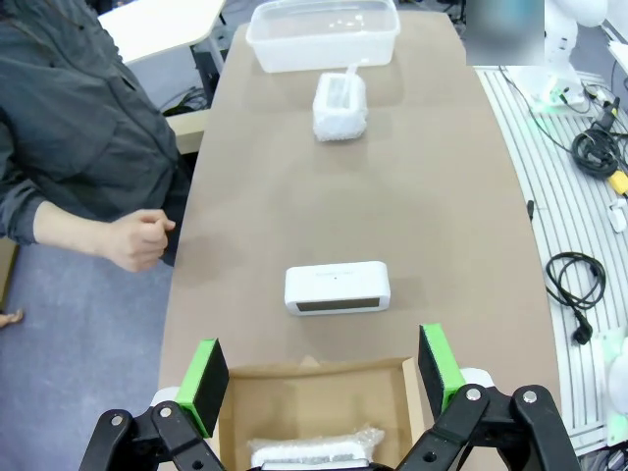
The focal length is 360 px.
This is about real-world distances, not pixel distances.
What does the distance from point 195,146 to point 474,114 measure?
4.745 feet

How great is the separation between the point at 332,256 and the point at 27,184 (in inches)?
20.93

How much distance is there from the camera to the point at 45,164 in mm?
507

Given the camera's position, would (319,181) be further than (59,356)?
No

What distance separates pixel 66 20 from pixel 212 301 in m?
0.569

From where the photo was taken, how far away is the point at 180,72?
2287 mm

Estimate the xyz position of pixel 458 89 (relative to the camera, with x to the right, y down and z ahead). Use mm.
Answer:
(302, -322, 673)

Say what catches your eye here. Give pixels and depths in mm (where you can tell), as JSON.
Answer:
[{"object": "clear tub", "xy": [291, 54]}, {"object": "brown cardboard box", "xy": [250, 404], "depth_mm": 456}, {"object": "bare white clock", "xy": [336, 288], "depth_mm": 442}]

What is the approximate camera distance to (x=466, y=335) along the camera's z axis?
18.25 inches

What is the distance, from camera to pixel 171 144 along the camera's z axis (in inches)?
30.52

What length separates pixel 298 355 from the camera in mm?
481

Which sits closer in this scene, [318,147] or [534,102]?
[318,147]

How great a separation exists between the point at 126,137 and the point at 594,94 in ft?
4.200

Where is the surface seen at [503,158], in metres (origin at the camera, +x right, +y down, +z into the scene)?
(0.346, -0.153, 0.586)

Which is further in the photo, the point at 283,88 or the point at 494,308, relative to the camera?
the point at 283,88

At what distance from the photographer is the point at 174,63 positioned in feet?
7.744

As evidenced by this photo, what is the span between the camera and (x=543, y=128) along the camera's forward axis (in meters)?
0.771

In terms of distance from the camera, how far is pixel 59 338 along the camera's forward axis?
5.011 feet
